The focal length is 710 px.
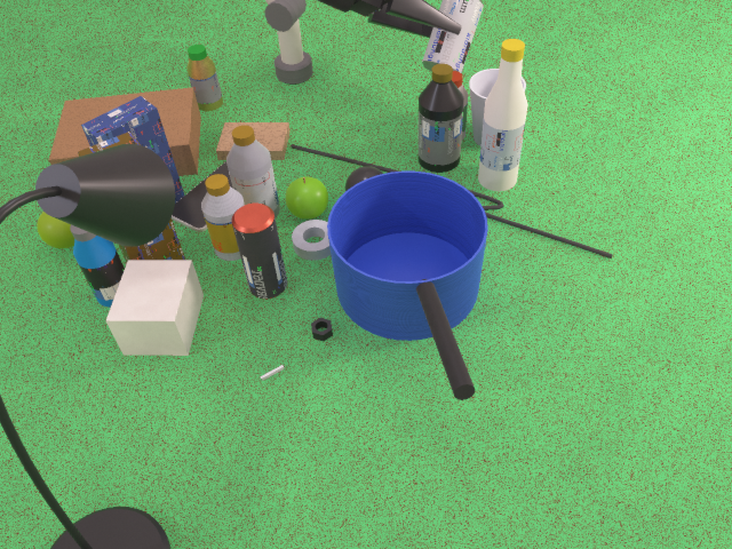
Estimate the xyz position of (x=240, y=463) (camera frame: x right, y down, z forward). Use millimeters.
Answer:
(-141, 214, 806)

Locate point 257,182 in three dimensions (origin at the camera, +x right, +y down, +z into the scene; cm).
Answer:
(-15.2, -13.0, 100.6)

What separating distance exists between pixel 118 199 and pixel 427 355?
18.01 inches

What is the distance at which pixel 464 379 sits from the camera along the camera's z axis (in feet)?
2.285

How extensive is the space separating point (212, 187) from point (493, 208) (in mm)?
410

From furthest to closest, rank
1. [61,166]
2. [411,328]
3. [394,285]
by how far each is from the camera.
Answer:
1. [411,328]
2. [394,285]
3. [61,166]

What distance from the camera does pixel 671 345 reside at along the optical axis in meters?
0.883

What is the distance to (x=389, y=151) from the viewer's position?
116.4 centimetres

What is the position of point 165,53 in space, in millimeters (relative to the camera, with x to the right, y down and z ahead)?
(-393, -433, 1398)

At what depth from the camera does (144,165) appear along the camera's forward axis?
1.936ft

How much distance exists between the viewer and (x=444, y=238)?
3.330 feet

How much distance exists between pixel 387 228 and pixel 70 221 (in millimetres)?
539

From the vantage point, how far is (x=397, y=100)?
125.9 centimetres

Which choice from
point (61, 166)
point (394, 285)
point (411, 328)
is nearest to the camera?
point (61, 166)

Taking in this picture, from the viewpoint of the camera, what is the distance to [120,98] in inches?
46.96

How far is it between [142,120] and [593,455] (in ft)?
2.370

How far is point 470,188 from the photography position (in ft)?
3.596

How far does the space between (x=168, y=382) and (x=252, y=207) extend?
0.240m

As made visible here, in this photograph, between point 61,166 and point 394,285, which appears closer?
point 61,166

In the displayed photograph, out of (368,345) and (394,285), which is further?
(368,345)

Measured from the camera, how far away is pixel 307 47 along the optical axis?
4.558 ft

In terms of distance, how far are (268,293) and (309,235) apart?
4.99 inches
